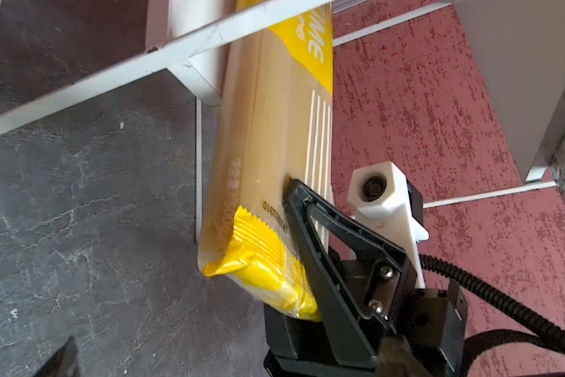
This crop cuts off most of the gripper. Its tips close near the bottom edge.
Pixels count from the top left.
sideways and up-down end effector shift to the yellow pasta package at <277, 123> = Right: 2.4 cm, up: 0.8 cm
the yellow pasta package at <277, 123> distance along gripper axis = 11.5 cm
